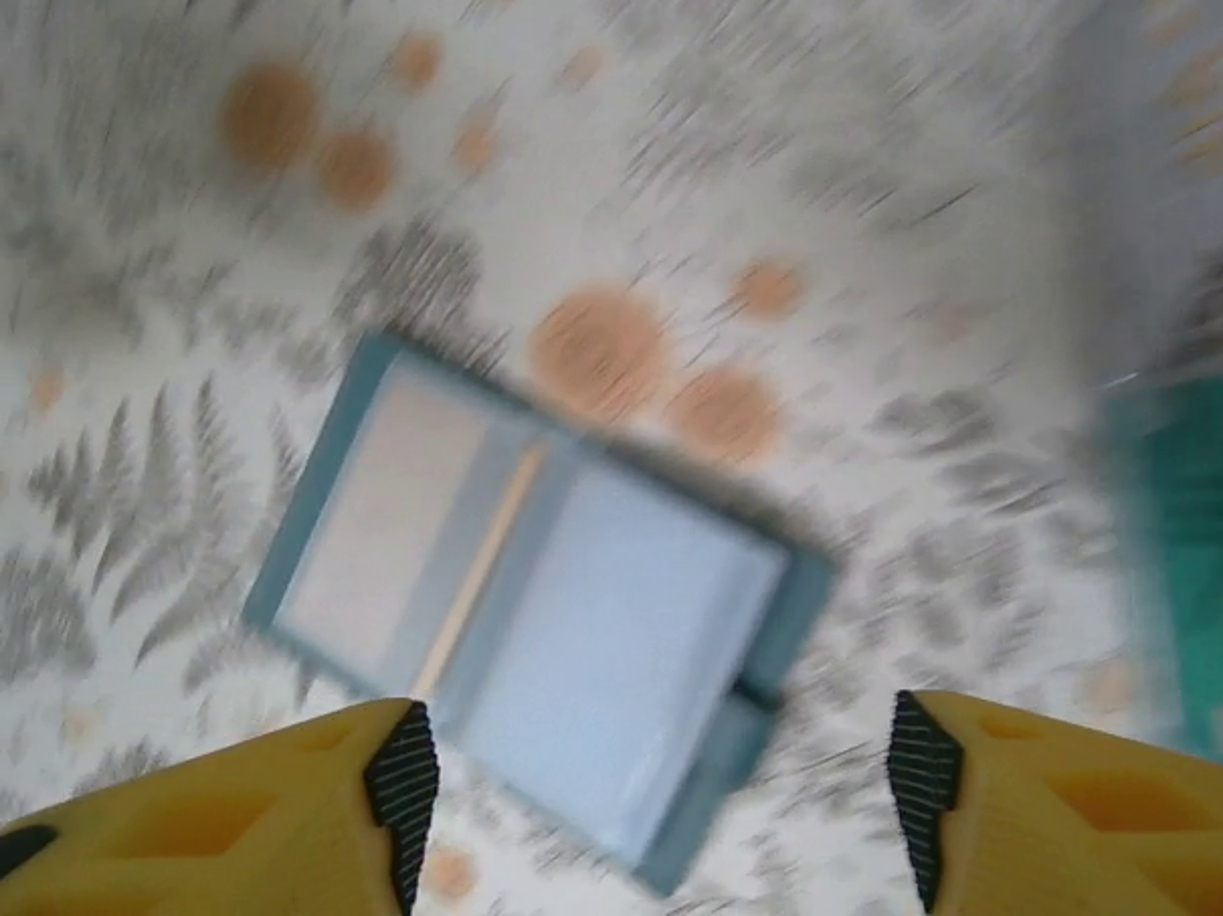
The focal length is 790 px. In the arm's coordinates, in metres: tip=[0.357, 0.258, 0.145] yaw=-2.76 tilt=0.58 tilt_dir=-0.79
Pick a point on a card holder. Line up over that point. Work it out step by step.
Card holder: pixel (546, 593)
Where the gripper would land: (769, 602)
Gap right in the picture ~ -0.063 m
Gap up in the picture ~ 0.002 m
Picture right, in the arm's axes = (cos(yaw), sin(yaw)) = (cos(-2.76), sin(-2.76)) = (-0.928, -0.372)
Picture up, in the arm's axes = (-sin(yaw), cos(yaw)) = (0.372, -0.928)
Move = gap right * picture right + gap up * picture up = -0.063 * (-0.928, -0.372) + 0.002 * (0.372, -0.928) = (0.059, 0.022) m
New position = tip + move = (0.357, 0.258) + (0.059, 0.022) = (0.416, 0.280) m
Distance to move = sqrt(0.059**2 + 0.022**2) = 0.063 m
Lined up before the move (within 0.02 m)? 0.063 >= 0.02, so no
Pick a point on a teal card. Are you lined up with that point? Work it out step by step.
Teal card: pixel (1213, 555)
Where the gripper would land: (769, 602)
Gap right in the picture ~ 0.094 m
Gap up in the picture ~ 0.014 m
Picture right, in the arm's axes = (cos(yaw), sin(yaw)) = (cos(-2.76), sin(-2.76)) = (-0.928, -0.372)
Picture up, in the arm's axes = (-sin(yaw), cos(yaw)) = (0.372, -0.928)
Move = gap right * picture right + gap up * picture up = 0.094 * (-0.928, -0.372) + 0.014 * (0.372, -0.928) = (-0.082, -0.048) m
New position = tip + move = (0.357, 0.258) + (-0.082, -0.048) = (0.275, 0.210) m
Distance to move = sqrt((-0.082)**2 + (-0.048)**2) = 0.095 m
Lined up (within 0.02 m)? 0.095 >= 0.02, so no
